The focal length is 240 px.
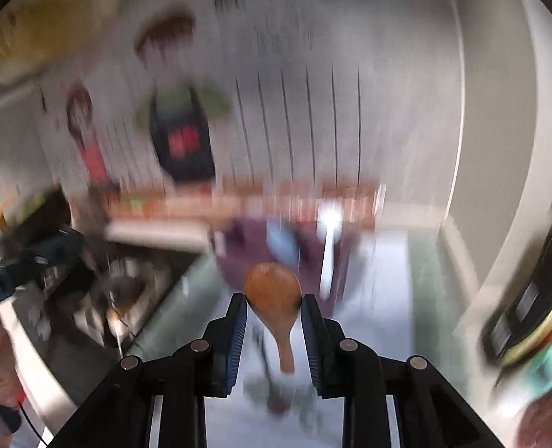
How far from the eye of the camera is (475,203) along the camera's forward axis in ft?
0.873

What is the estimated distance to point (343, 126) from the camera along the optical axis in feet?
1.178

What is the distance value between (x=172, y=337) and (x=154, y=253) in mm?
246

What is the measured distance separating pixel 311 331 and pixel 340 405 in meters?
0.207

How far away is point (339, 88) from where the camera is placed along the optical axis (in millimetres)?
325

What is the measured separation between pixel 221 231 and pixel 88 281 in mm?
410

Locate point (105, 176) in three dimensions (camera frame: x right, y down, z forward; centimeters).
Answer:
(-52.4, -15.7, 58.5)

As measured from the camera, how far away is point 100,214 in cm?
68.6

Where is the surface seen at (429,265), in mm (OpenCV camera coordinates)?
(261, 66, 338)

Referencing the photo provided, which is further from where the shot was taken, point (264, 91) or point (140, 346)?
point (264, 91)

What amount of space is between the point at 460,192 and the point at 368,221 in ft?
0.624

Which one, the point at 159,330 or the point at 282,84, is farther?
the point at 282,84

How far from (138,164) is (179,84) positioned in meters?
0.248

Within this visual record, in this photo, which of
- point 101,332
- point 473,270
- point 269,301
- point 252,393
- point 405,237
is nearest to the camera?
point 269,301

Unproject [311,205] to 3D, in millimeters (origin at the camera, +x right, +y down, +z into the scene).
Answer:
(69, -36, 461)

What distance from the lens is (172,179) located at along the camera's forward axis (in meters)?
0.522

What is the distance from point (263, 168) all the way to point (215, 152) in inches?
4.11

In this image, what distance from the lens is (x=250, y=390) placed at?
235 mm

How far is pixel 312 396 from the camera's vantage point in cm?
22.1

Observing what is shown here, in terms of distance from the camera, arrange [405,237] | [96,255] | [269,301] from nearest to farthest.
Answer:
1. [269,301]
2. [405,237]
3. [96,255]

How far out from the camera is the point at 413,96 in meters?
0.292

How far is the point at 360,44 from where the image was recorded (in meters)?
0.270

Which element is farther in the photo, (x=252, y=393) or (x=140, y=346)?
(x=140, y=346)
